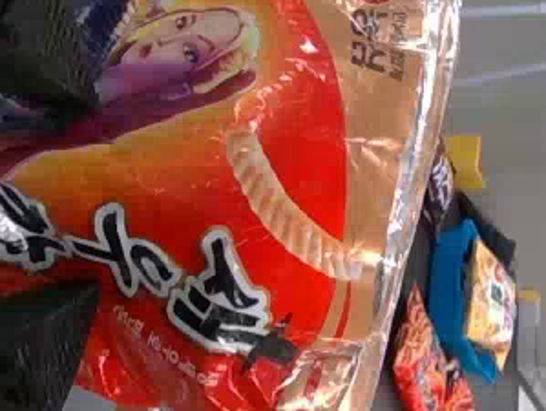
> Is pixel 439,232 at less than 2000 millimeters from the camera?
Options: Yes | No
Yes
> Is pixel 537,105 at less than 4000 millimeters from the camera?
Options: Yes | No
Yes
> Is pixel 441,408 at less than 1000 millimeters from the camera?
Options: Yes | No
No
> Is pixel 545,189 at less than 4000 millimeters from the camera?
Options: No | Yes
Yes
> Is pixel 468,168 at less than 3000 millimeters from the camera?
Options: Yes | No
Yes
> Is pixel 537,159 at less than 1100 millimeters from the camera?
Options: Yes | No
No
